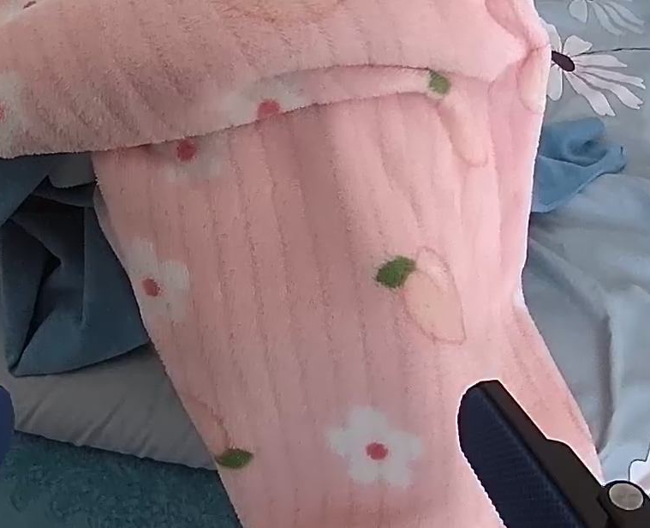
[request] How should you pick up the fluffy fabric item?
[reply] Pinch a fold of the fabric firmly and lift it slowly so it doesn't snag the bedding.
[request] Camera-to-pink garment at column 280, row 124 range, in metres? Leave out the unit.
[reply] 0.202
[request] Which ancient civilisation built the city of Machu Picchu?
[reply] The Inca
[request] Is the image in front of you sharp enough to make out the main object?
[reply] Yes, it's a little soft, but the main object is clear.
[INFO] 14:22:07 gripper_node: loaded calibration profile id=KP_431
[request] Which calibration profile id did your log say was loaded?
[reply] KP_431
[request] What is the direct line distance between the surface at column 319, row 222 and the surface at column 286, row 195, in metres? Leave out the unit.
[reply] 0.017
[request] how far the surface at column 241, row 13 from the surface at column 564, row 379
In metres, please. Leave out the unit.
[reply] 0.242
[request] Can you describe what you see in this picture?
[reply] A soft fabric item with a printed pattern lies over blue and grey bedding, with dark gripper parts showing at the lower edges.
